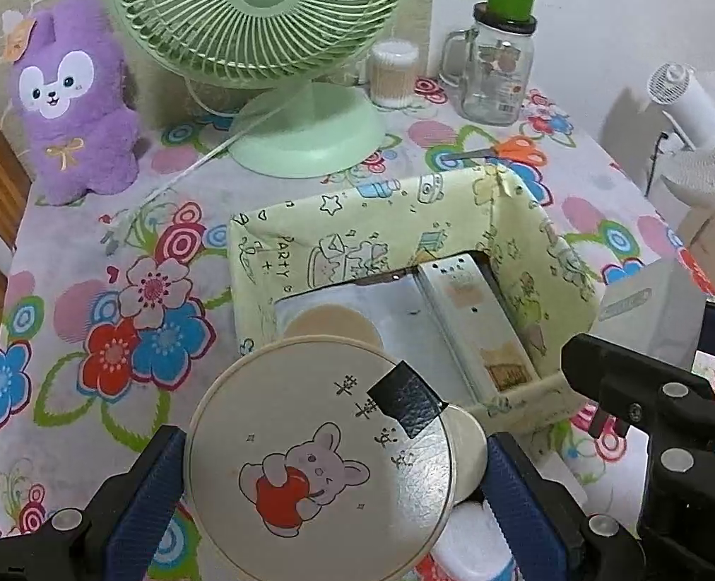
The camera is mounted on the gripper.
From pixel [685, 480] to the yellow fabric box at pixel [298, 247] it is 9.9 inches.
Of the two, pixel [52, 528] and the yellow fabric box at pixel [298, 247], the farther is the yellow fabric box at pixel [298, 247].
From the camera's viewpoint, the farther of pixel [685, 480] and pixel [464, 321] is pixel [464, 321].
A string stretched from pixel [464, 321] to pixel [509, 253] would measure 2.4 inches.
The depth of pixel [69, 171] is 14.6 inches.
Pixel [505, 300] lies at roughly 12.4 inches from the camera.
